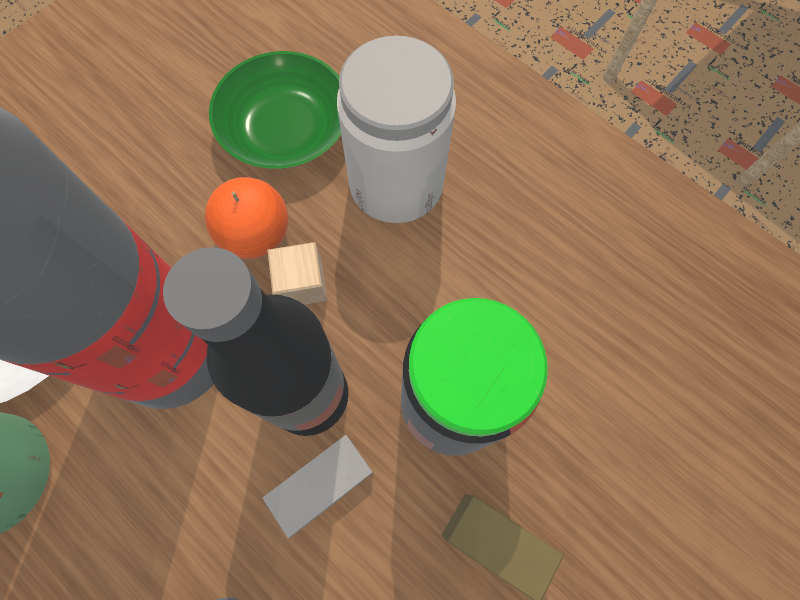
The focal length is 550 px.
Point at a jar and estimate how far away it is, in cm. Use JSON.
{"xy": [396, 126], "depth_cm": 33.6}
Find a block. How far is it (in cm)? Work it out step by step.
Position in the image: (317, 486)
Endpoints: (275, 518), (359, 454)
Span in the image = sqrt((359 - 275)**2 + (518 - 454)**2) = 106 px
Actual span ~ 6.8 cm
Distance = focal length * actual span / span in the image = 550 * 6.8 / 106 = 35.3 cm
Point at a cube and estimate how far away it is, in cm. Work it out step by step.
Position in the image: (297, 273)
Endpoints: (271, 279), (322, 271)
Span in the image = sqrt((322 - 271)**2 + (279 - 271)**2) = 52 px
Actual span ~ 3.7 cm
Distance = focal length * actual span / span in the image = 550 * 3.7 / 52 = 39.1 cm
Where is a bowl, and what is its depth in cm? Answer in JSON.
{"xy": [276, 110], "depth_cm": 48.5}
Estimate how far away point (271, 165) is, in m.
0.442
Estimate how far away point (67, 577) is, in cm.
36.9
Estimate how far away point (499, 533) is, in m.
0.333
